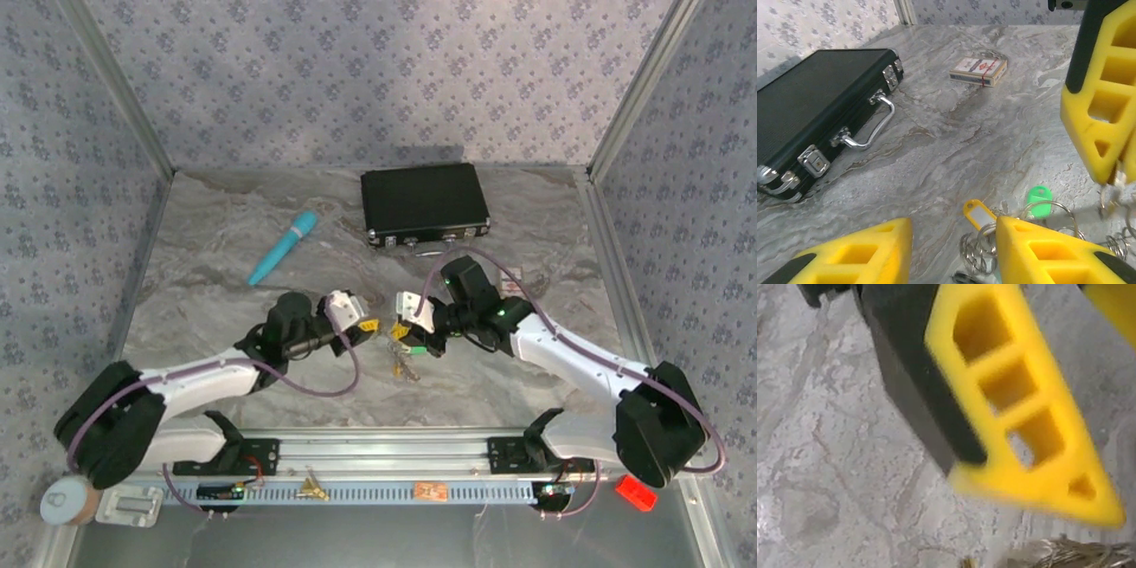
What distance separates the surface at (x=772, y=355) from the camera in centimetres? 30.8
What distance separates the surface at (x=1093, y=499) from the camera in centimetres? 10.5
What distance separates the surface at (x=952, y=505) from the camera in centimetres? 25.8
